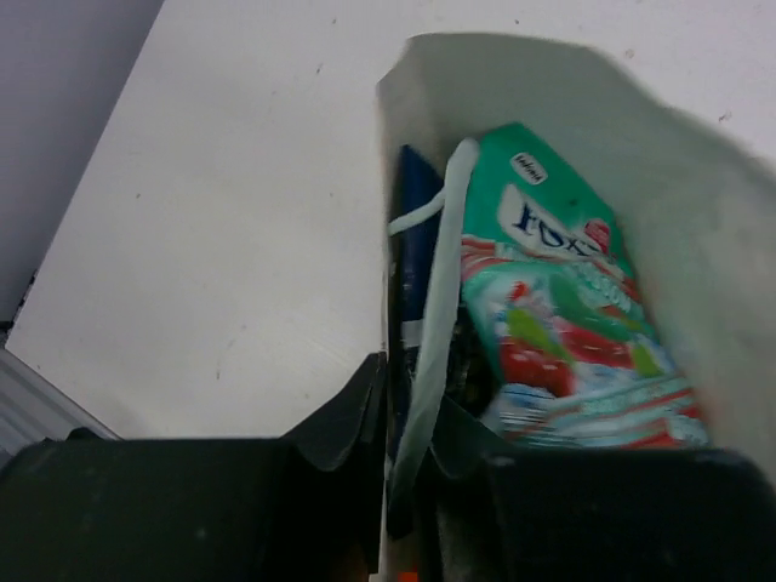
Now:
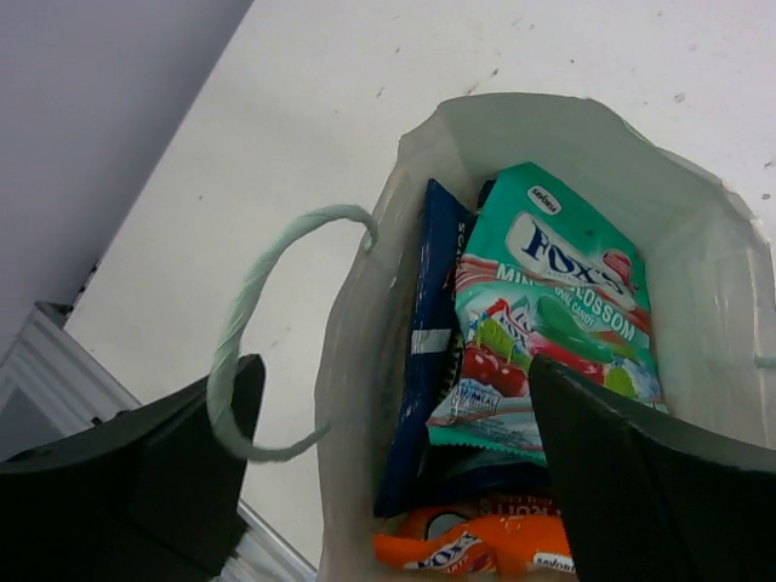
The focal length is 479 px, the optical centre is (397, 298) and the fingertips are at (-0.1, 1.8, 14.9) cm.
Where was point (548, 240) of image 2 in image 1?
[535, 213]
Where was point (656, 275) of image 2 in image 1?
[645, 243]
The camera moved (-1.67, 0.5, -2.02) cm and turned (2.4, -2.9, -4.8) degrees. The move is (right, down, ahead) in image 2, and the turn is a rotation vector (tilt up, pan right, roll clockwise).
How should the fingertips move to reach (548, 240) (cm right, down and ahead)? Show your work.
Same point in image 1: (535, 213)
Lens distortion: too large to triangulate
Estimated depth ≈ 27.1 cm
Right of the camera = (x - centre x) × depth / focal length = (548 - 397) × 27.1 / 479 = 8.5 cm
Down from the camera = (y - centre y) × depth / focal length = (240 - 298) × 27.1 / 479 = -3.3 cm
From the fingertips = (right, down, depth) - fingertips = (8.5, -3.3, 27.1) - (-0.1, 1.8, 14.9) = (8.6, -5.1, 12.2) cm
Between the fingers? no
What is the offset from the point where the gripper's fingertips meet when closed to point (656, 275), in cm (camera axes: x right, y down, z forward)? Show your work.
Same point in image 1: (645, 243)
Lens distortion: too large to triangulate
Estimated depth ≈ 27.2 cm
Right of the camera ≈ 14.9 cm
Down from the camera ≈ -1.3 cm
From the fingertips = (right, down, depth) - fingertips = (14.9, -1.3, 27.2) - (-0.1, 1.8, 14.9) = (15.0, -3.1, 12.3) cm
Between the fingers? no
